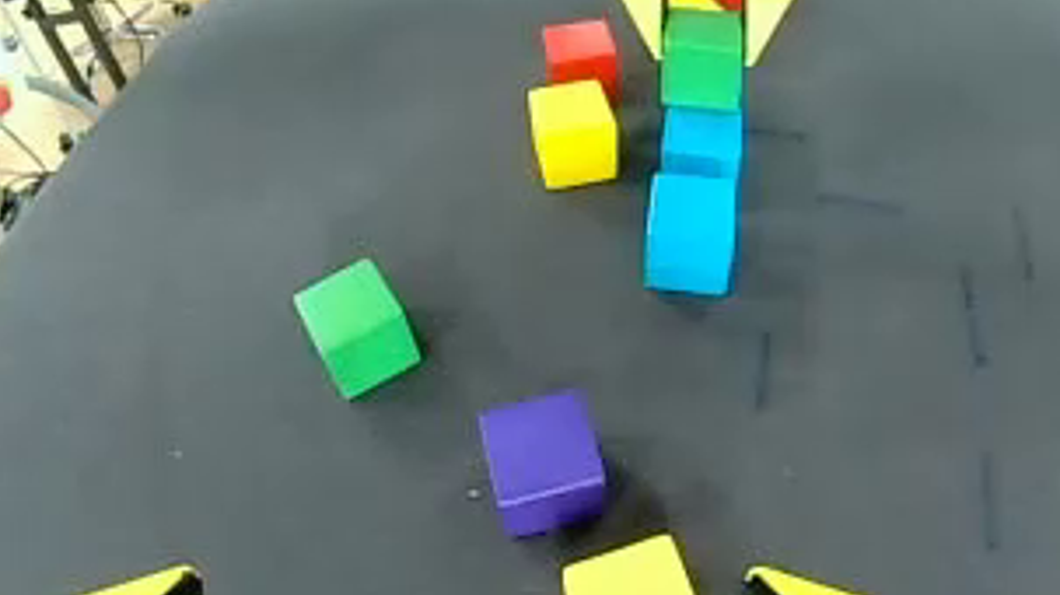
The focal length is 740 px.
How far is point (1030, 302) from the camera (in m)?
0.237
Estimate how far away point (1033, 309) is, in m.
0.235
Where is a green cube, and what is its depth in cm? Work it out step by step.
Pixel: (355, 320)
Edges: (332, 275), (384, 378)
Span in the image = √((384 − 332)² + (378 − 275)²) = 115 px
Real span ≈ 3.9 cm
Distance from the camera = focal length × real span ÷ span in the image = 740 × 3.9 ÷ 115 = 25.1 cm
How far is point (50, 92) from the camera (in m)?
0.687
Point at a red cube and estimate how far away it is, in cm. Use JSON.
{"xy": [582, 50], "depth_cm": 30.9}
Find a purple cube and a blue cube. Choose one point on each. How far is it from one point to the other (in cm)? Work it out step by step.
Purple cube: pixel (550, 477), depth ≈ 19.7 cm
Blue cube: pixel (690, 208), depth ≈ 24.6 cm
Difference in the image plane ≈ 9.6 cm
Depth difference = 24.6 − 19.7 = 4.9 cm
Total distance = √(difference in the image plane² + depth difference²) = √(9.6² + 4.9²) = 10.8 cm
